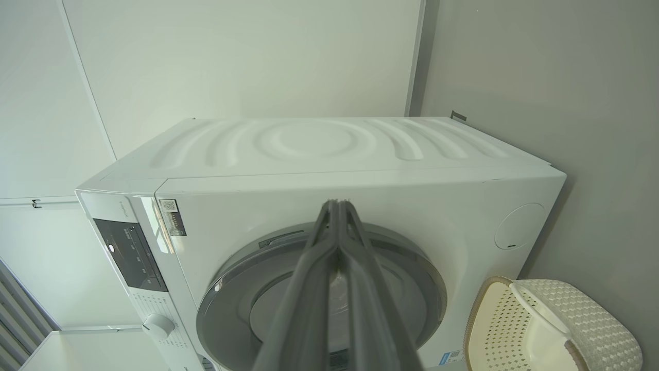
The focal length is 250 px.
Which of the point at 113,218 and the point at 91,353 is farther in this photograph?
the point at 91,353

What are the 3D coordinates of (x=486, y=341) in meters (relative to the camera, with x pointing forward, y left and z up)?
(0.524, -0.340, -0.336)

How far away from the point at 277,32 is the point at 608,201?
0.849 meters

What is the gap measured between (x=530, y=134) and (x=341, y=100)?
57.6 centimetres

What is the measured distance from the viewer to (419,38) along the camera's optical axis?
79.7cm

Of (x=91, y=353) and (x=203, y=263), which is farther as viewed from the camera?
(x=91, y=353)

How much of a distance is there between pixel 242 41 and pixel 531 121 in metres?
0.770

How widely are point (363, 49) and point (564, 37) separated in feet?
1.831

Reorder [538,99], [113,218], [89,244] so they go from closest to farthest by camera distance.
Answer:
1. [113,218]
2. [538,99]
3. [89,244]

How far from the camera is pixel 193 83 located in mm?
799

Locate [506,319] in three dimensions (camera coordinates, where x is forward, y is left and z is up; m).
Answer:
(0.502, -0.365, -0.276)

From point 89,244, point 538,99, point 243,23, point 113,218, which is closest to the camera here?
point 113,218

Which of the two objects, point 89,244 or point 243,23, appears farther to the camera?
point 89,244

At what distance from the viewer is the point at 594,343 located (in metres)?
0.288

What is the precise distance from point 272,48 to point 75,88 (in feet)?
2.022

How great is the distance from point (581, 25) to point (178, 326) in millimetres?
803

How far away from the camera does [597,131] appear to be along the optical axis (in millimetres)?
346

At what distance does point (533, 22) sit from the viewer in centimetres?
43.2

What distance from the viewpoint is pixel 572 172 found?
384 millimetres

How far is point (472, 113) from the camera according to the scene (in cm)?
59.2

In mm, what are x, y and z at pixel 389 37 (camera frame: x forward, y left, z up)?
(829, -207, 477)

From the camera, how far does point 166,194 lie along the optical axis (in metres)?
0.321

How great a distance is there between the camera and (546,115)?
1.380 ft
